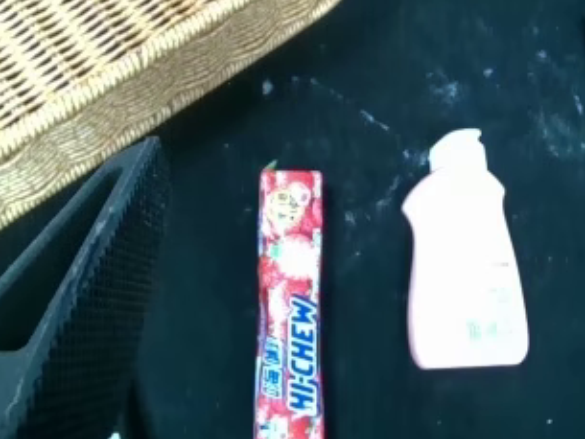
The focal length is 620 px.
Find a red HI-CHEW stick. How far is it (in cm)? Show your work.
Pixel: (288, 313)
Edge pixels: (259, 316), (319, 316)
Span in pixels = 319 − 259 = 60 px
Actual span ≈ 2.7 cm
Distance = focal length × actual span / span in pixels = 620 × 2.7 / 60 = 27.9 cm
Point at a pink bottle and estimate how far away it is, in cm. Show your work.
Pixel: (465, 282)
Edge pixels: (458, 129), (469, 366)
Span in pixels = √((469 − 458)² + (366 − 129)²) = 237 px
Actual span ≈ 11.6 cm
Distance = focal length × actual span / span in pixels = 620 × 11.6 / 237 = 30.3 cm
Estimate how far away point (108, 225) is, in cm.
9.3
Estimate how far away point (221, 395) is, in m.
0.279
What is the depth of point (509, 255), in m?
0.292
